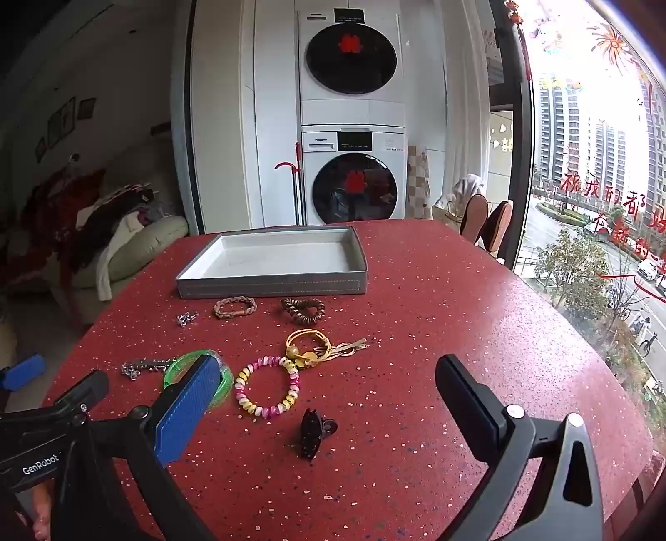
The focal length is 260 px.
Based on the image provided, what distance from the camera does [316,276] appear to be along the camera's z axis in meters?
0.343

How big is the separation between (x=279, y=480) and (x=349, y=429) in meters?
0.071

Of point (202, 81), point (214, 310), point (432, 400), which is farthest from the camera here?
point (202, 81)

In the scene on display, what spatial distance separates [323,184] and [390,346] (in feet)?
4.213

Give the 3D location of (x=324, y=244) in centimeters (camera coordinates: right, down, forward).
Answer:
(-0.3, -8.2, 52.5)

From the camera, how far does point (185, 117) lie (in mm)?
916

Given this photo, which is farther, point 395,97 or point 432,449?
point 395,97

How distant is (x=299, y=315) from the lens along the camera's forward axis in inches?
11.95

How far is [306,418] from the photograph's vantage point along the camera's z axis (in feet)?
0.554

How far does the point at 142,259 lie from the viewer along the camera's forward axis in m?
0.894

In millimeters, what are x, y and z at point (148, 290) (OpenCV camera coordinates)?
(-331, 12, 396)

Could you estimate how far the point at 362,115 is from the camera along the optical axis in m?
1.179

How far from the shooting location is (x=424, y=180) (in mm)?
1422

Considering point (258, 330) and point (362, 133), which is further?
point (362, 133)

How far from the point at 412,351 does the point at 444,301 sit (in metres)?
0.117

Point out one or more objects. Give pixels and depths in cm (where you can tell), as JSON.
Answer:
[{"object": "grey tray", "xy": [274, 286], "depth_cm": 35.1}, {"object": "beaded bracelet", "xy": [266, 389]}]

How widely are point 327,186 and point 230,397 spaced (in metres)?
1.352

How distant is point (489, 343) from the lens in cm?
25.3
